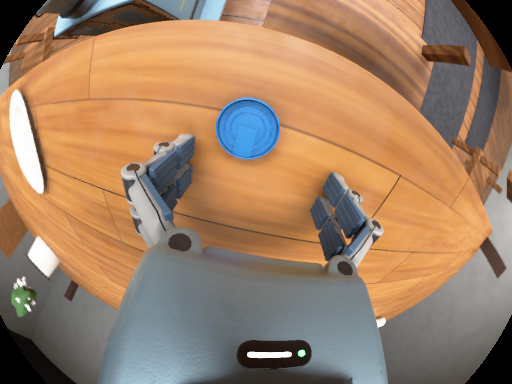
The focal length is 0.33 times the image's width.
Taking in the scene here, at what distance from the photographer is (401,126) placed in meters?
0.110

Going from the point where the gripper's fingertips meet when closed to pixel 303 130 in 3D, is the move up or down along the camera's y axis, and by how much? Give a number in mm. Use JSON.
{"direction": "up", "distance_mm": 34}

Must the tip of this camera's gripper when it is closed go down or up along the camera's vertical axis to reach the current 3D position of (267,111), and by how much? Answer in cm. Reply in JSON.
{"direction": "up", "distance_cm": 4.2}

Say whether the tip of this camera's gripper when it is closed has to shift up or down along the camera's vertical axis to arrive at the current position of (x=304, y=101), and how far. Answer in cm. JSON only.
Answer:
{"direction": "up", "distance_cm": 5.3}

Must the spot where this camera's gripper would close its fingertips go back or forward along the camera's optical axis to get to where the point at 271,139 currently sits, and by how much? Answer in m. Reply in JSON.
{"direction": "back", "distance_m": 0.028}

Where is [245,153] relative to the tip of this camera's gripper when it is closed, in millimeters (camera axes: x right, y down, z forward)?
(-11, -15, -23)

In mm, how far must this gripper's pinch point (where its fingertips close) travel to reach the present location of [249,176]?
9

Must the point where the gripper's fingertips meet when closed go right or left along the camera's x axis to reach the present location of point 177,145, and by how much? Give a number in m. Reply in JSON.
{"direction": "left", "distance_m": 0.057}

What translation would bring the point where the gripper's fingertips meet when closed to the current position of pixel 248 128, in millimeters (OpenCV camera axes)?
(-8, -31, -34)

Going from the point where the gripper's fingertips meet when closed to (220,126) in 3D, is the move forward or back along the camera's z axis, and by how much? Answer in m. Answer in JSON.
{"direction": "back", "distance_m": 0.032}

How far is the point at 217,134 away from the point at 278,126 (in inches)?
1.71

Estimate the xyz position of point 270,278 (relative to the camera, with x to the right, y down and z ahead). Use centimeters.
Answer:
(0.4, 2.6, 4.6)

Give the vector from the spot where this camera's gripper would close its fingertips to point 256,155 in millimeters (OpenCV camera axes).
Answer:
(-2, -14, -22)

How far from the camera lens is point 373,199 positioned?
0.159 m

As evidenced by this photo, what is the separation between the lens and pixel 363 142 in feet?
0.409

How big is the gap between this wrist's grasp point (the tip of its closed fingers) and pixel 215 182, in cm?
4.1

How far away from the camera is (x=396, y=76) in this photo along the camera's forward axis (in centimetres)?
28.0

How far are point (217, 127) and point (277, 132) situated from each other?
0.140ft

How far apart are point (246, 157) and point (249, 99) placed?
0.043 m

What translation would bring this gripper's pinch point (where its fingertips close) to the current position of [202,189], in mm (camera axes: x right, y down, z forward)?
(-54, 11, 11)
